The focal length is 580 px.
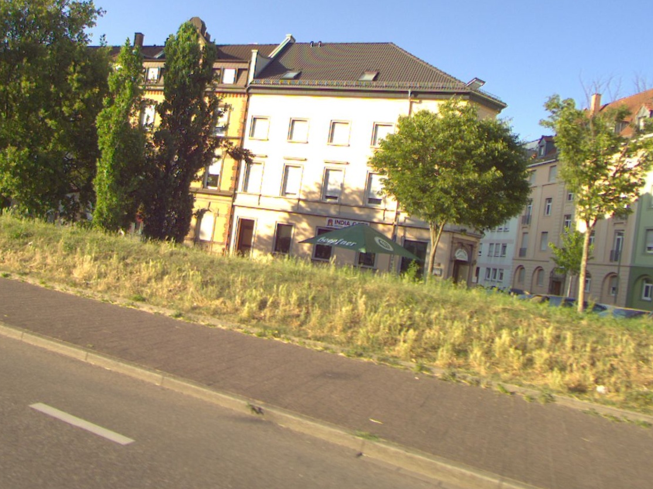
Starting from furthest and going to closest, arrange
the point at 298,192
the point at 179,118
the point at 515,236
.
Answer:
1. the point at 515,236
2. the point at 298,192
3. the point at 179,118

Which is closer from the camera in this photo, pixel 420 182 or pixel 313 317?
pixel 313 317

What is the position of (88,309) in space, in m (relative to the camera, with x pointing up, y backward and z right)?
(-0.95, -8.19, -3.52)

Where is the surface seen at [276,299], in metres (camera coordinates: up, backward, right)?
(-0.88, -9.58, -0.85)

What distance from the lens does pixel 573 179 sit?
14280mm

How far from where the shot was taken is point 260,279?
33.2ft

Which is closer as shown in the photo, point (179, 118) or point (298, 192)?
point (179, 118)

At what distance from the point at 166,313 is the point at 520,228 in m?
60.8

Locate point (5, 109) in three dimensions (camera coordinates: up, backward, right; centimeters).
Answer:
(542, -2221, -1327)

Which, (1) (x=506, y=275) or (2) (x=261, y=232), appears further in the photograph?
(1) (x=506, y=275)

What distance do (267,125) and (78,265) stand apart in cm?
2752

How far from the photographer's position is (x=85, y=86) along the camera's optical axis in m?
21.8

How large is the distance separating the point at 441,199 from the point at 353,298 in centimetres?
1452

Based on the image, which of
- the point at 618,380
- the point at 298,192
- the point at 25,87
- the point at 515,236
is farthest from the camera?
the point at 515,236

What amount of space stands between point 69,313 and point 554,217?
57696 millimetres

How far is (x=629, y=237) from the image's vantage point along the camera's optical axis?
162 feet

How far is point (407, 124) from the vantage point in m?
21.7

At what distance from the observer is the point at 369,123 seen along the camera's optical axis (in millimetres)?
35107

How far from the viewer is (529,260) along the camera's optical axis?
62512 millimetres

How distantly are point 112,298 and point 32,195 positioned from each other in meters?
13.6

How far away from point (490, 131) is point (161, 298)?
15.2 metres

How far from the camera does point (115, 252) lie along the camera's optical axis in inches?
450

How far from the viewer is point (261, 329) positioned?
853cm
